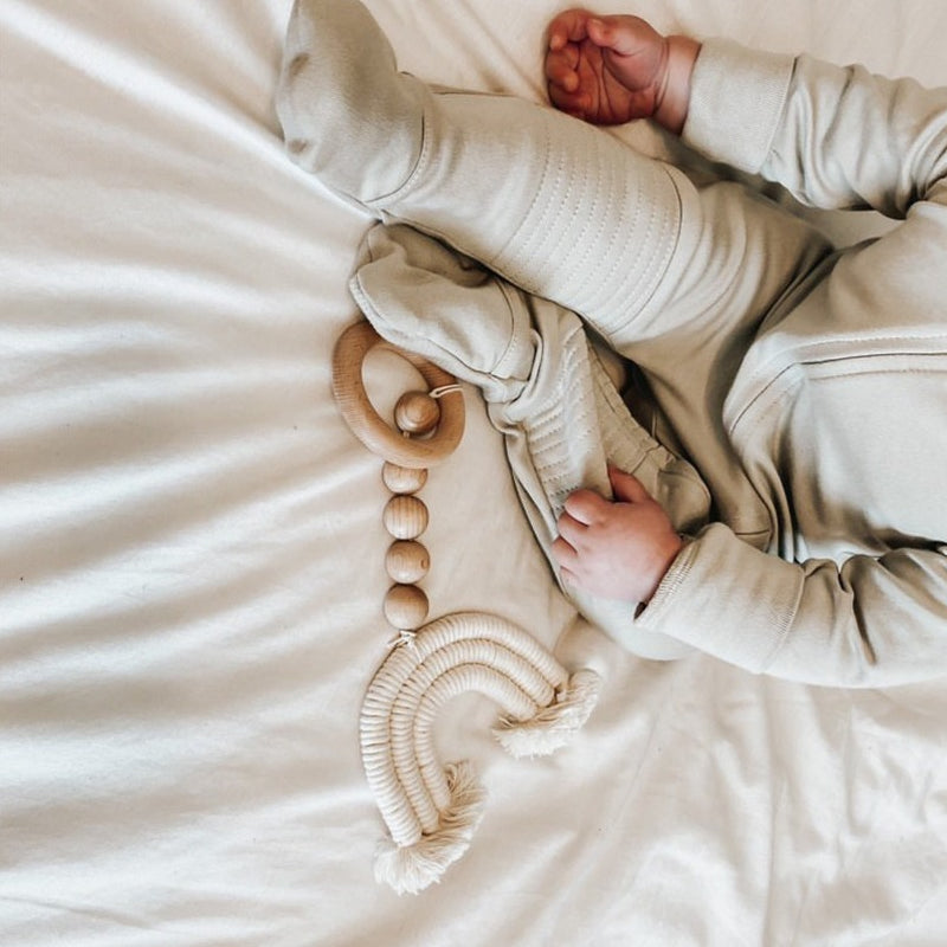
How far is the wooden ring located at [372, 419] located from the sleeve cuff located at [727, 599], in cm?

Looks like 19 cm.

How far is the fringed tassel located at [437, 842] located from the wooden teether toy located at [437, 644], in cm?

Looks like 9 cm.

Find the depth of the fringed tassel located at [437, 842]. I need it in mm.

Somewhere near 619 mm.

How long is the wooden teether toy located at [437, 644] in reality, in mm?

Best guess, 247 mm.

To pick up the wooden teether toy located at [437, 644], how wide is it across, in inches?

I'd estimate 4 in.

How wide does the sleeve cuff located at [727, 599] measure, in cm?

Best guess: 6 cm.

